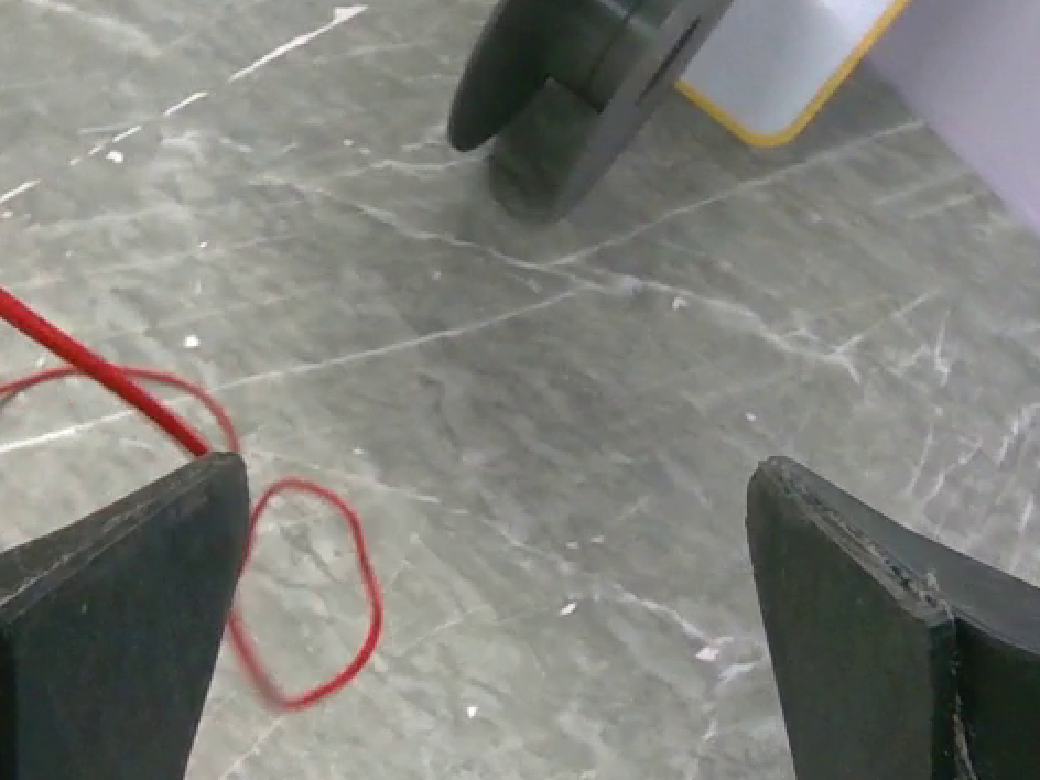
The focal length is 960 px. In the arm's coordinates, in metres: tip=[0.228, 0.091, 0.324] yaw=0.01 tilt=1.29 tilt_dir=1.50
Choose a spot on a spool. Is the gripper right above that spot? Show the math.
Spool: pixel (602, 20)
Spot straight below the gripper: (345, 670)
Gap right in the image ≈ 0.090 m
Gap up in the image ≈ 0.284 m
Image right, in the arm's axes = (cos(yaw), sin(yaw)) = (cos(0.01), sin(0.01)) = (1.000, 0.010)
Image up, in the arm's axes = (-sin(yaw), cos(yaw)) = (-0.010, 1.000)
Move = gap right × image right + gap up × image up = 0.090 × (1.000, 0.010) + 0.284 × (-0.010, 1.000) = (0.087, 0.285) m
New position = tip + move = (0.228, 0.091) + (0.087, 0.285) = (0.315, 0.376) m
Length of the move = √(0.087² + 0.285²) = 0.298 m
Lined up (within 0.02 m)? 0.298 ≥ 0.02, so no
